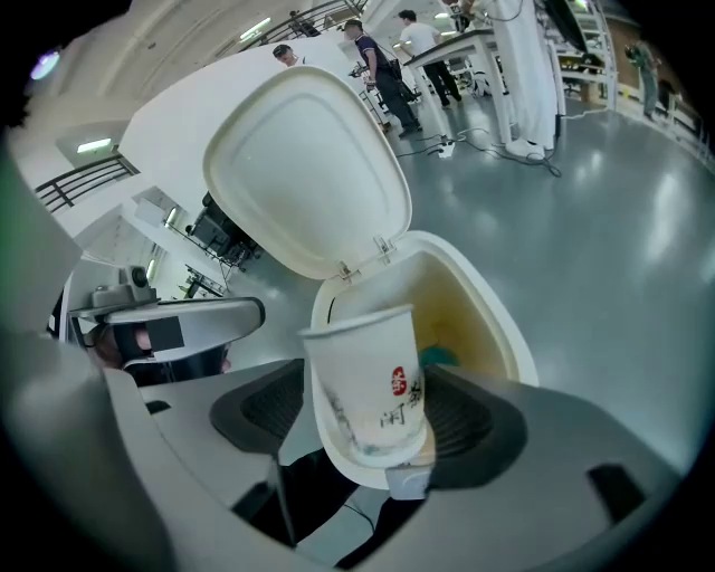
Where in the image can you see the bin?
(496, 318)

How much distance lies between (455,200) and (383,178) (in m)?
0.748

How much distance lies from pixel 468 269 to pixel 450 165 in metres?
1.112

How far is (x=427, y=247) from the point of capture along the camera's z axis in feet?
0.651

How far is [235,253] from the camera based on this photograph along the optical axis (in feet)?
7.566

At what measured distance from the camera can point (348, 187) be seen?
17.7 cm

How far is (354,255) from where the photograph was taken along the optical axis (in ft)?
0.790

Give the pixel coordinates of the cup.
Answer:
(363, 385)

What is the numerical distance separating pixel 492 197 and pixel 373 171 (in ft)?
2.515

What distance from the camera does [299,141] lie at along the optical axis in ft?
0.445

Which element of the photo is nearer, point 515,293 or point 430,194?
point 515,293

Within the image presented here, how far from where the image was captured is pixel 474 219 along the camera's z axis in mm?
600

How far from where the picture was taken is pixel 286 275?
4.376 feet

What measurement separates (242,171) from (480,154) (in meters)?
1.273

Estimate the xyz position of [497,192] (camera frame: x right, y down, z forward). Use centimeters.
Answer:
(62.7, -42.4, 58.3)

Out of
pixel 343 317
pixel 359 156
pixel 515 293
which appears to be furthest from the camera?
pixel 515 293

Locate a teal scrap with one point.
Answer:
(445,359)

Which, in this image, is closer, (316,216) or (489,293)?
(489,293)

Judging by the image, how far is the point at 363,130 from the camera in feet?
0.435

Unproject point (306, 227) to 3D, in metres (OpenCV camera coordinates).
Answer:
(-0.068, -0.075, 0.204)
